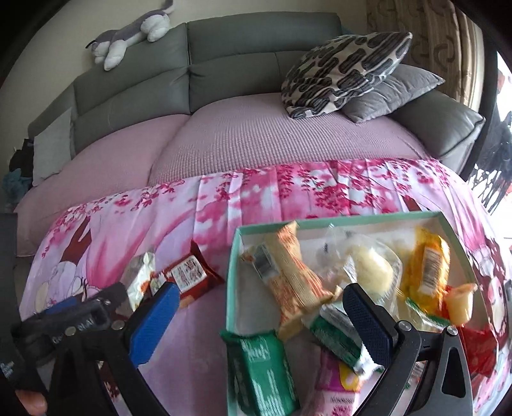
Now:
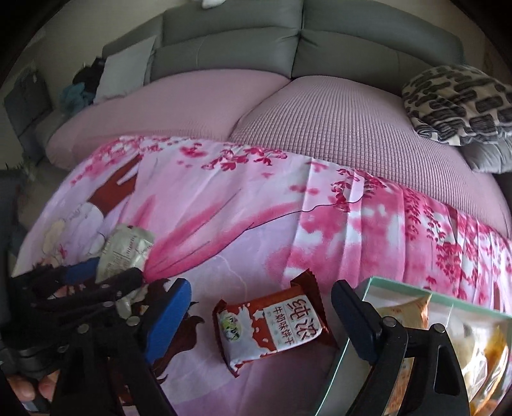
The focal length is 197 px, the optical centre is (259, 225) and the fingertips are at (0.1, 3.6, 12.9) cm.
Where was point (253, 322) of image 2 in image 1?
[166, 280]
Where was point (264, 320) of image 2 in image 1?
[172, 276]
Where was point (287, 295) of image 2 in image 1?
[182, 259]
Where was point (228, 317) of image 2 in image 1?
[154, 281]
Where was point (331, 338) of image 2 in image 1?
[222, 279]
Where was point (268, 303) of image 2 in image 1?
[173, 266]
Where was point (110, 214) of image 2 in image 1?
[80, 261]
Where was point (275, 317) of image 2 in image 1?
[178, 273]
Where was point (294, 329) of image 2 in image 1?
[188, 276]
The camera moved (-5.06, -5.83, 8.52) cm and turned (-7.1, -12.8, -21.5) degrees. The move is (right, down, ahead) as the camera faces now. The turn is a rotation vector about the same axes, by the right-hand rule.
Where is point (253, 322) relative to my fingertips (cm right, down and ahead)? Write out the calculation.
Same point in image 1: (166, 280)
Lens distortion: too large to triangulate
Depth ≈ 11.5 cm
Right of the camera ≈ -0.4 cm
Down from the camera ≈ 6.2 cm
From the fingertips = (right, down, depth) − fingertips = (-0.4, 6.2, 11.5) − (0.1, 3.6, 12.9) = (-0.5, 2.6, -1.4) cm
If I closed now, would that point be between the fingertips? no
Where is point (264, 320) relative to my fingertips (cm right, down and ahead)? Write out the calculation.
Same point in image 1: (172, 276)
Lens distortion: small
With the camera's turn undone = (172, 276) rotated by (7.1, 12.8, 21.5) degrees = (214, 224)
Shift in y = 224 − 320 = -96 px
Pixels from centre = 224 − 225 = -1 px
Depth = (focal length × move down − pixels from centre × move ahead) ÷ shift = (197 × (-5.83) − (-1) × 8.52) ÷ (-96) = (-1148.51 − (-8.52)) ÷ (-96) = -1139.99 ÷ (-96) = 11.9 cm
Right of the camera ≈ 0.3 cm
Down from the camera ≈ 6.2 cm
From the fingertips = (right, down, depth) − fingertips = (0.3, 6.2, 11.9) − (0.1, 3.6, 12.9) = (0.2, 2.6, -1.0) cm
If I closed now, would that point be between the fingertips? no
